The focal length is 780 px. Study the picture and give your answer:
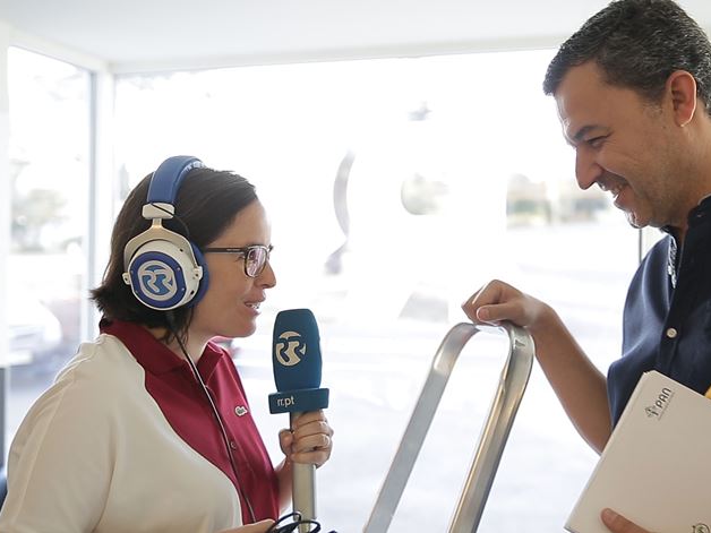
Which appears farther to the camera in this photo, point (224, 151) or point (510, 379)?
point (224, 151)

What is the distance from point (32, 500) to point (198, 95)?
9.78 feet

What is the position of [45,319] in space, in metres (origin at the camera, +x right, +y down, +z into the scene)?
(-1.46, 0.25, 3.77)

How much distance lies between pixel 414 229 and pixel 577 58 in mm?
2290

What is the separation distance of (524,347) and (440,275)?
2364 mm

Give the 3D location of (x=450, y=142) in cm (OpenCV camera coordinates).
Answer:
(43, -56, 351)

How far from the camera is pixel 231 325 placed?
57.6 inches

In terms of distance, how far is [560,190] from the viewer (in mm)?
3407

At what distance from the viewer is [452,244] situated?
3543 mm

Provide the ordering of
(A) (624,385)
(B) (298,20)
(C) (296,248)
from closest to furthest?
(A) (624,385) → (B) (298,20) → (C) (296,248)

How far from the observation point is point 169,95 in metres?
3.94

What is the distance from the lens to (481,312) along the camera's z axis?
4.46ft

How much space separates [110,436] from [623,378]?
2.84ft

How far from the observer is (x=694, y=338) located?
121cm

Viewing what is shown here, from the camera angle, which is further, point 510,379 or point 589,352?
point 589,352

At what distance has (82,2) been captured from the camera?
3.01 meters

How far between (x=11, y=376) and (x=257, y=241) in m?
2.54

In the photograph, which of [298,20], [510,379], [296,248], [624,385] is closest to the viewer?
[510,379]

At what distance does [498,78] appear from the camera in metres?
3.44

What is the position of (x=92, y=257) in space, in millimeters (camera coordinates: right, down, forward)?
(-1335, -46, 4045)

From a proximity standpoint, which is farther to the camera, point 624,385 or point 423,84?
point 423,84

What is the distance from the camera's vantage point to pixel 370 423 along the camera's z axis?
3.63 m

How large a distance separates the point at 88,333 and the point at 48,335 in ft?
0.94
